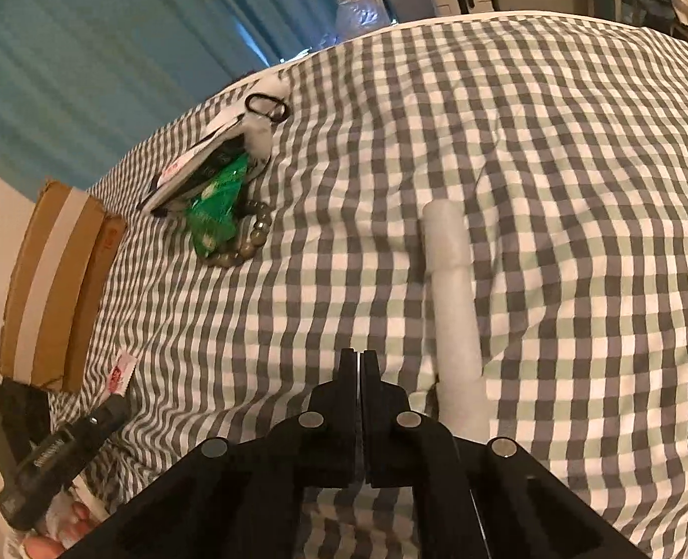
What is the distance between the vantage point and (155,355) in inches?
9.11

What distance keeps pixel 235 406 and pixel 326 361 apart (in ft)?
0.247

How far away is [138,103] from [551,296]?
4.663 feet

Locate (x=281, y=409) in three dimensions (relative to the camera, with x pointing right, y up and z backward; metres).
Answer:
(-0.035, -0.072, -0.159)

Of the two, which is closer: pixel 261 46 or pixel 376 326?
pixel 376 326

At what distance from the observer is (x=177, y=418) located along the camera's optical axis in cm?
19.0

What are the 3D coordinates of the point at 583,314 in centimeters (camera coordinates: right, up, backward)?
(11.2, -1.7, -11.3)

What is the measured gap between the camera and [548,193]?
13.7 cm

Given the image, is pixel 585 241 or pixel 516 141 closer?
pixel 585 241

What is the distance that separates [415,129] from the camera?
0.608 ft

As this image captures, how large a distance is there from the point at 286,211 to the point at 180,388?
6.31 inches

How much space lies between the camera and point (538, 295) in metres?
0.123

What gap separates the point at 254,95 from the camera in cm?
25.0

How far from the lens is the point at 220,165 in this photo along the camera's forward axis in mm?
214

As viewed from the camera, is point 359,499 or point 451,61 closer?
point 359,499

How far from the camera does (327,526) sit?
5.09 inches

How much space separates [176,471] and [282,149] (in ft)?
0.817
